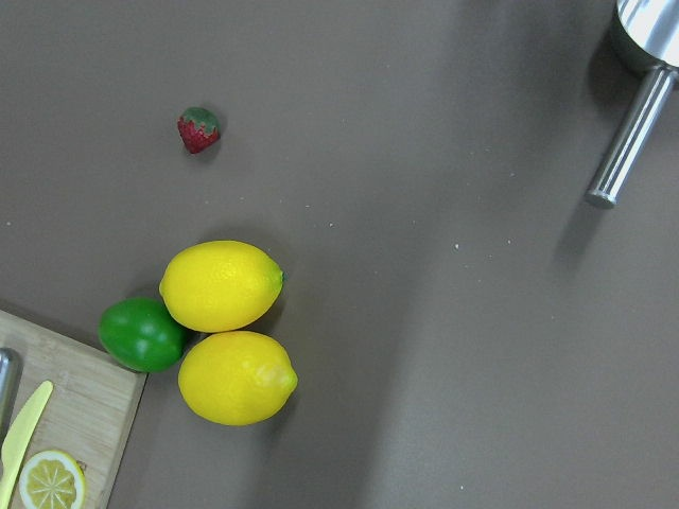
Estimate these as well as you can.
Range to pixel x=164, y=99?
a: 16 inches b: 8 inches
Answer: a
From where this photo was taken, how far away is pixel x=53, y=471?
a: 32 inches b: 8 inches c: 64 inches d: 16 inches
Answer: d
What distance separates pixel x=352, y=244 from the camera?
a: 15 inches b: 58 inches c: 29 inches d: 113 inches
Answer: a
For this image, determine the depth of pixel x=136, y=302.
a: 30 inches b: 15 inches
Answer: b
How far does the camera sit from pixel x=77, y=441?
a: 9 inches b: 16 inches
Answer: b
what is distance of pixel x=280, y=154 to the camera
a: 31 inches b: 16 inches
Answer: b
